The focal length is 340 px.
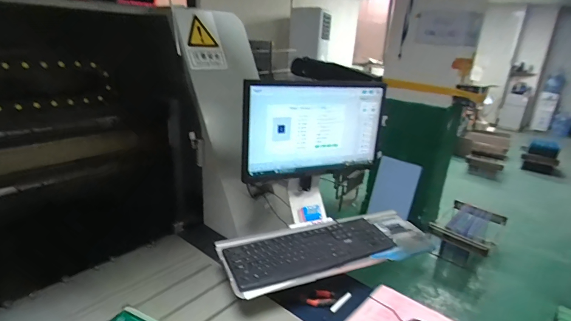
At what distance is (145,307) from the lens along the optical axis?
2.635 ft

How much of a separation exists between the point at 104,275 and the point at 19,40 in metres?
1.154

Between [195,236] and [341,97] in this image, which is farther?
[195,236]

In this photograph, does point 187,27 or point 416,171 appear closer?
point 187,27

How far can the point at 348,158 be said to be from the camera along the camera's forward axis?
1009 millimetres

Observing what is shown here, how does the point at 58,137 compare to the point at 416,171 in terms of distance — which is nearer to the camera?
the point at 58,137

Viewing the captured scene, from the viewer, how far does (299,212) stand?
1.017m

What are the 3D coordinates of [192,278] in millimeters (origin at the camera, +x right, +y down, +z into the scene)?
(-250, 319, 913)

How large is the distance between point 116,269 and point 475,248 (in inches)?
89.10

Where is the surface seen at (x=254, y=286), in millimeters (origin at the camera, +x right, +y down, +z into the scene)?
(-67, 272, 735)

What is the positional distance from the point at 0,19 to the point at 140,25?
72.1cm

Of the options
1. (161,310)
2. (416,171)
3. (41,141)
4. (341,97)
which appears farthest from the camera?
(416,171)

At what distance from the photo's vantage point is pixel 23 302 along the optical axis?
791 mm

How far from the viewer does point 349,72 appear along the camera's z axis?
2.837 meters

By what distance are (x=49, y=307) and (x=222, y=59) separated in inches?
33.92

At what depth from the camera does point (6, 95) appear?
3.183 ft

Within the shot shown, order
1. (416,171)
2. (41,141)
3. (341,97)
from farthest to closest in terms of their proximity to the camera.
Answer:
(416,171)
(41,141)
(341,97)

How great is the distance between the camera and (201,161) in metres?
1.090

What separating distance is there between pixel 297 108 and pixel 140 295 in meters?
0.617

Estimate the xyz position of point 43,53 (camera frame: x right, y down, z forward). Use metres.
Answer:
(-1.045, -0.460, 1.461)

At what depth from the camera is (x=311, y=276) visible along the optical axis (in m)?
0.794

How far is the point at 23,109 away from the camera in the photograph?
39.46 inches

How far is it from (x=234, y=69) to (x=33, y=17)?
886 mm
